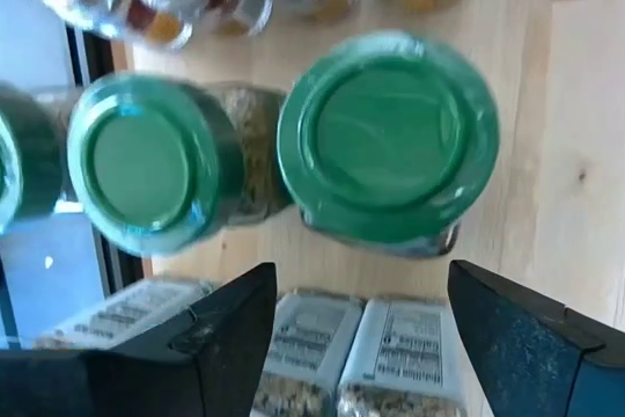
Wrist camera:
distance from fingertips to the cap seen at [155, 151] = 6.5 centimeters
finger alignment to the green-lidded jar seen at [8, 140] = Left by 9.6 centimeters, then up by 3.9 centimeters
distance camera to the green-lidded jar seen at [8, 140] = 9.9 centimeters
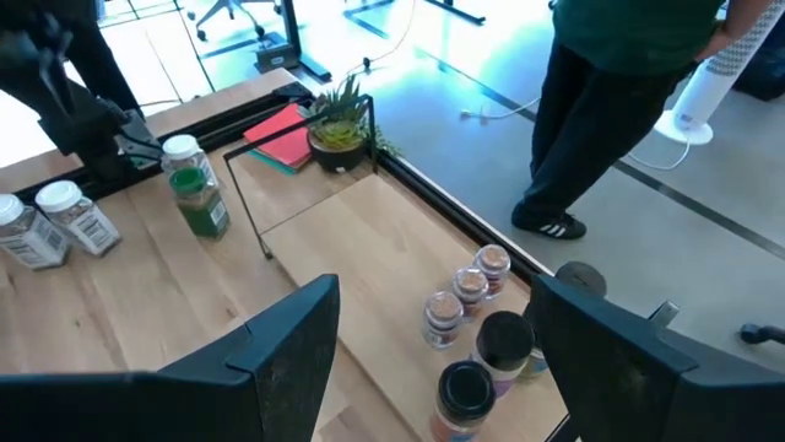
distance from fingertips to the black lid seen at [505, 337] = 24.2 centimeters
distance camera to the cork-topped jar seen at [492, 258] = 43.9 centimeters
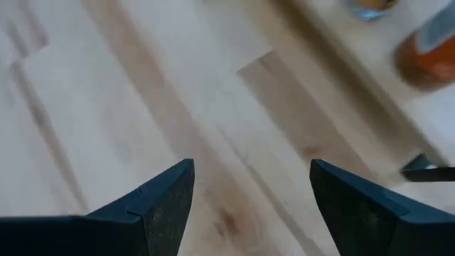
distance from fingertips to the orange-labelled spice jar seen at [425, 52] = 13.5 centimeters
